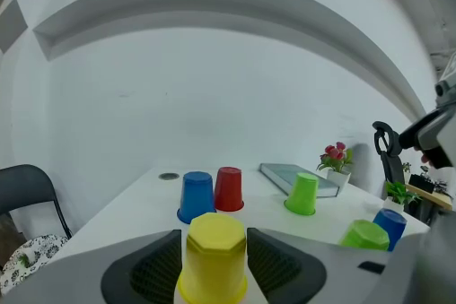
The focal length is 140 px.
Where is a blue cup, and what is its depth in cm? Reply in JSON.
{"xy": [196, 202], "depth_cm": 21.3}
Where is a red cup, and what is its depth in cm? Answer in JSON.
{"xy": [228, 184], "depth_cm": 25.5}
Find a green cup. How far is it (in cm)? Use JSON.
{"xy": [300, 202], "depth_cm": 24.8}
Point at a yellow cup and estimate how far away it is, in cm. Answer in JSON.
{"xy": [212, 282], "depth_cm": 10.3}
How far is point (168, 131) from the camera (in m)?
0.488
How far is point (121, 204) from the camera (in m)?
0.250
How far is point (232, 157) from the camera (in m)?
0.531
